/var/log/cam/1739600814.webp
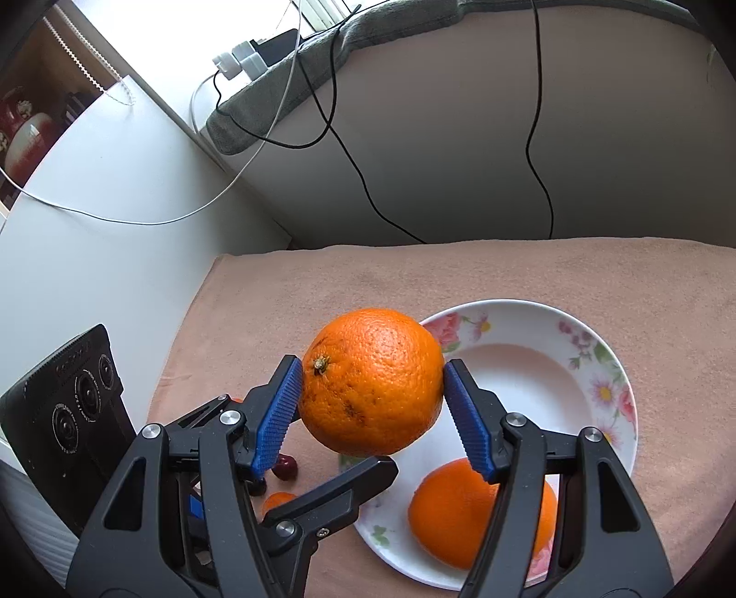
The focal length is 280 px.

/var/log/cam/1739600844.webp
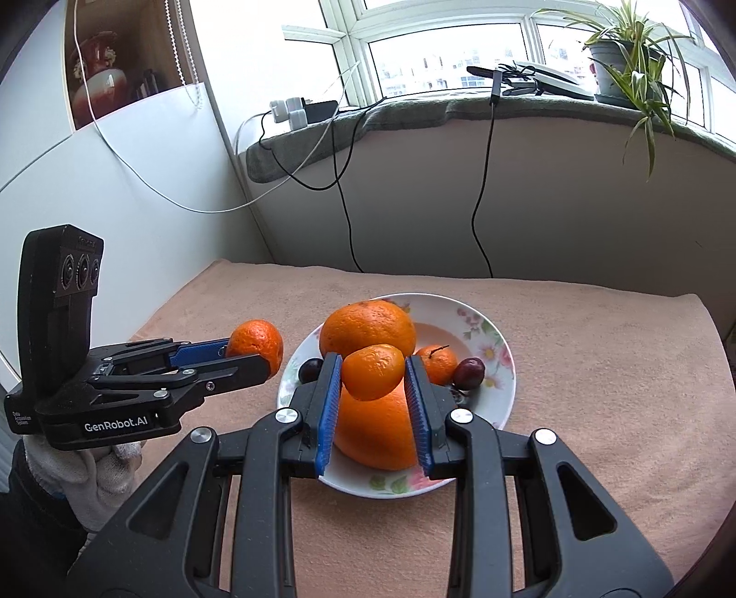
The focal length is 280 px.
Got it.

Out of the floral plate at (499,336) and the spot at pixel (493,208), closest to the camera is the floral plate at (499,336).
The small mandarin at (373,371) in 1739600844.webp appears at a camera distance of 11.2 centimetres.
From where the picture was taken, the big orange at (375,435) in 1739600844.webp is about 13.7 centimetres away.
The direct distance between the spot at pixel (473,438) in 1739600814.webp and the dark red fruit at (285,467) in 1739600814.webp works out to 17.7 centimetres.
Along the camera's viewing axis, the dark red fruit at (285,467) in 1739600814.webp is 18.8 centimetres out.
